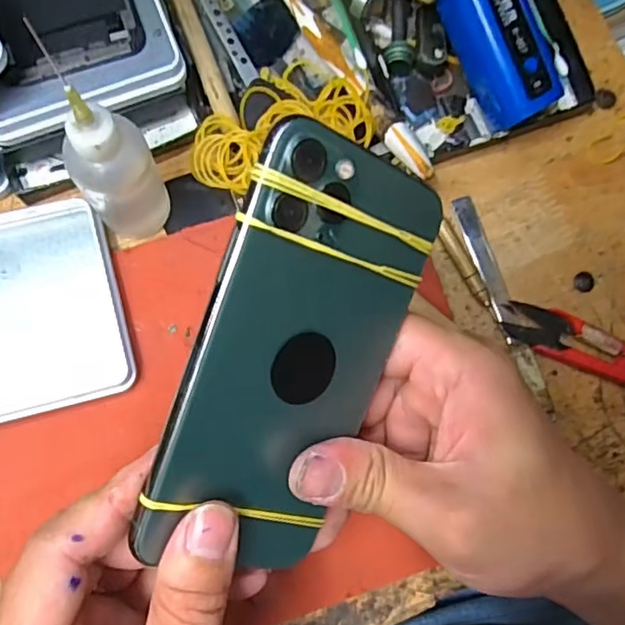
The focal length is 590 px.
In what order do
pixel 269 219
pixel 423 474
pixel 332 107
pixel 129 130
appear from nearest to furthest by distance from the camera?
pixel 269 219 < pixel 423 474 < pixel 129 130 < pixel 332 107

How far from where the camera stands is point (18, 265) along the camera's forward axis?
0.302 metres

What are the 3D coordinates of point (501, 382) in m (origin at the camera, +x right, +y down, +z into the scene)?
(0.063, 0.024, 0.199)

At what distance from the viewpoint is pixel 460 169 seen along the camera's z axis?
33.3 cm

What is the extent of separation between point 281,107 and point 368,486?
0.685 feet

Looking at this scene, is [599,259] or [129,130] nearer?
[129,130]

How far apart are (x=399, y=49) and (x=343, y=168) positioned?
0.182m

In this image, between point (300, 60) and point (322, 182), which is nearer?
point (322, 182)

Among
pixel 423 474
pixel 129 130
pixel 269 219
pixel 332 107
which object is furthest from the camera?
pixel 332 107

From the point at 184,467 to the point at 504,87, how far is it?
0.817ft

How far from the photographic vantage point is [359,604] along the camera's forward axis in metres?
0.280

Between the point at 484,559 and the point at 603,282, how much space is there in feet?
0.660

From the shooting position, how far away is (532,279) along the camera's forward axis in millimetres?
324

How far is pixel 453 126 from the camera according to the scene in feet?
1.092

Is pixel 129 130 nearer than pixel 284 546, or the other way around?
pixel 284 546

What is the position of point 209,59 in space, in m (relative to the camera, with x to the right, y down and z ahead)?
(-0.054, -0.130, 0.319)

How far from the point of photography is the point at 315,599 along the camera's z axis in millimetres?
278

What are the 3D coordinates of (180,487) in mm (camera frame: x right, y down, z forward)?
(-41, 55, 176)

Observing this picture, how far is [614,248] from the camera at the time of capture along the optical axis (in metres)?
0.329

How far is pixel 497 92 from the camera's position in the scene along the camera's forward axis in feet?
1.034

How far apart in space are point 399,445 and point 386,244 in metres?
0.084

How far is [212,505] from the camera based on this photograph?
17.4 cm
